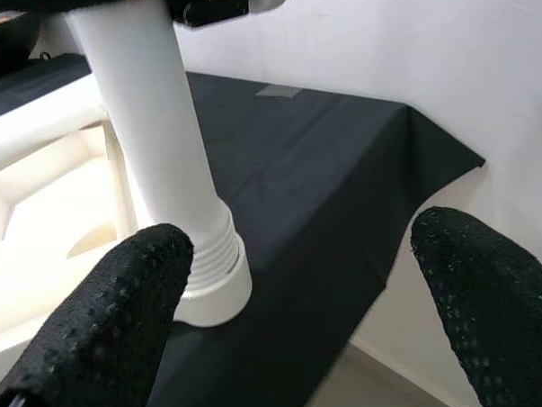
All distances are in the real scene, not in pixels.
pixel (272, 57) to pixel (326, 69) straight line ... 3.7 inches
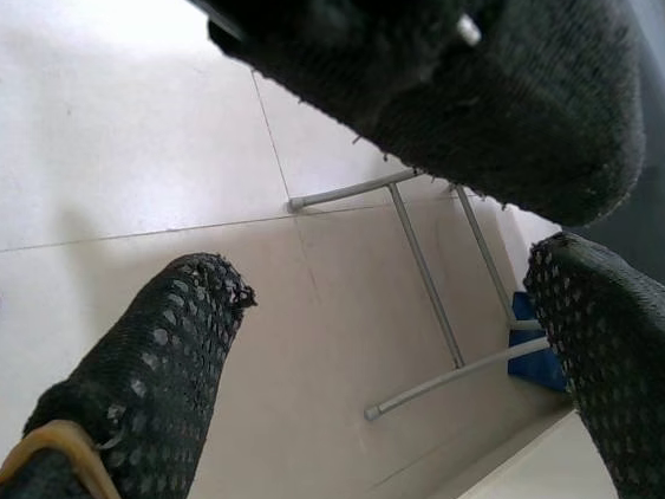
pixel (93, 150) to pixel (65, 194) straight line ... 3.7 inches
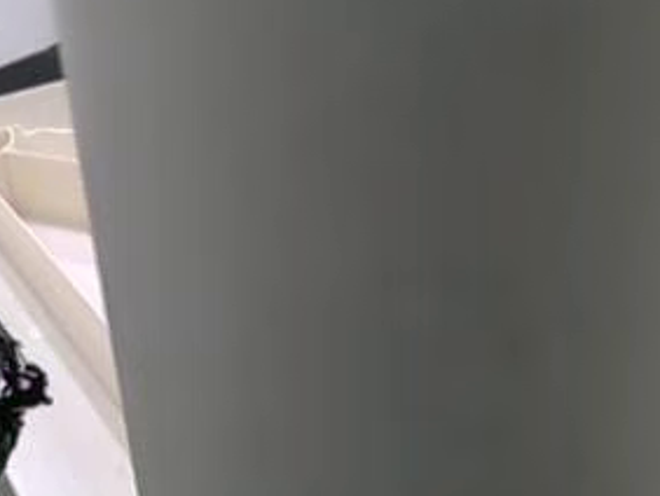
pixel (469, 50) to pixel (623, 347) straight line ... 0.8 inches
